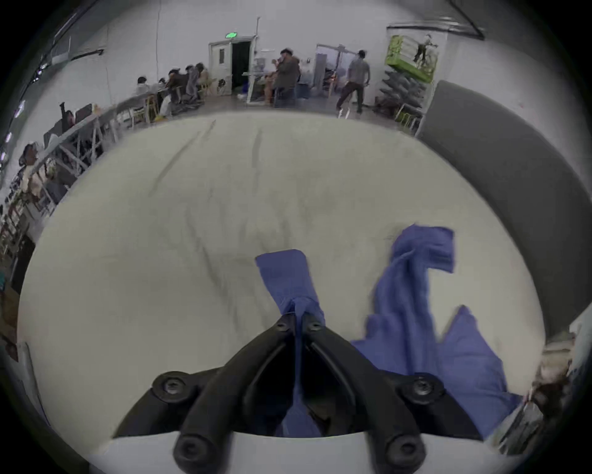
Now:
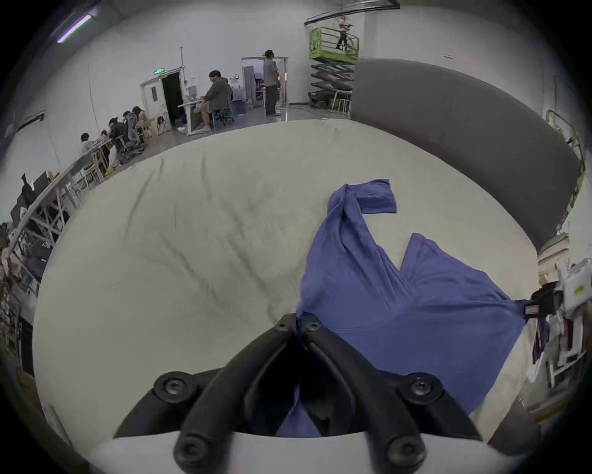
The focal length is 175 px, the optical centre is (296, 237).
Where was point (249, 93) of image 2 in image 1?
[316, 81]
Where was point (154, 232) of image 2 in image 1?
[177, 206]
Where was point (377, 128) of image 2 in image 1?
[442, 158]
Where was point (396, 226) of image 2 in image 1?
[447, 289]
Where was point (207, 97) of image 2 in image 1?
[275, 74]
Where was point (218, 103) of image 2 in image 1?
[284, 82]
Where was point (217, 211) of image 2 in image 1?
[259, 205]
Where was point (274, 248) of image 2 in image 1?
[317, 282]
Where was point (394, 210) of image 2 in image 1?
[450, 269]
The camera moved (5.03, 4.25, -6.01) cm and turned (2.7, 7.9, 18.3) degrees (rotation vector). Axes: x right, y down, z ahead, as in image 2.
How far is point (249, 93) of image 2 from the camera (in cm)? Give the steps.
Match in image 1: (316, 81)
Lens distortion: too large to triangulate
Estimated depth ~ 480.8 cm
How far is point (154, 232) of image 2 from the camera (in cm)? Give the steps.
Match in image 1: (177, 206)
Lens distortion: too large to triangulate
Estimated depth ~ 29.9 cm
